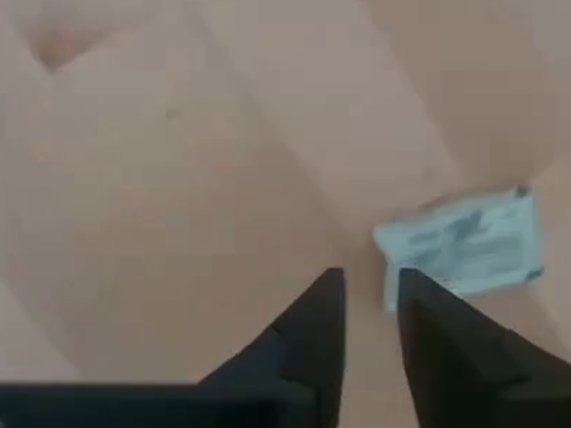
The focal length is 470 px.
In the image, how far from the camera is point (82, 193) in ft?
0.486

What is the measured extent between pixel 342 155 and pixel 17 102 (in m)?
0.100

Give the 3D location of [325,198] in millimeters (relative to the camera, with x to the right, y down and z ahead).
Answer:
(14, -5, 154)

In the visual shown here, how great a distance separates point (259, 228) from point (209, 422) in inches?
4.63

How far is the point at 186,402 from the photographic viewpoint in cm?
3.5

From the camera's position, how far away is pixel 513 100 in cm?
15.8

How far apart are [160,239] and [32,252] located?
0.125 ft

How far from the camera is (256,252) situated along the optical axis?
6.01 inches

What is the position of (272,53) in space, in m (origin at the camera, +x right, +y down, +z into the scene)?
(-0.004, -0.052, 0.151)

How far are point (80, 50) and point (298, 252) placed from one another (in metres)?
0.092

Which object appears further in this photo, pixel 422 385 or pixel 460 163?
pixel 460 163

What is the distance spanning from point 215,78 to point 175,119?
0.018 m

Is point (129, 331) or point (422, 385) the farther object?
point (129, 331)

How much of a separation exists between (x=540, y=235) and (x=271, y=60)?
0.112 meters

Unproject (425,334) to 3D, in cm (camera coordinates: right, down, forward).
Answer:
(2.4, 2.1, 7.8)

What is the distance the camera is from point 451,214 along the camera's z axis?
157 mm

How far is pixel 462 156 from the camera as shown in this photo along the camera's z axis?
157 millimetres

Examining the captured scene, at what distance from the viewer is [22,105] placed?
14.6cm

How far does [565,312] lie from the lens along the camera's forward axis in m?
0.161

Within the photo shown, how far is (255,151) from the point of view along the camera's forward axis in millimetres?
152

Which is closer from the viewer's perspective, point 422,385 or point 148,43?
point 422,385
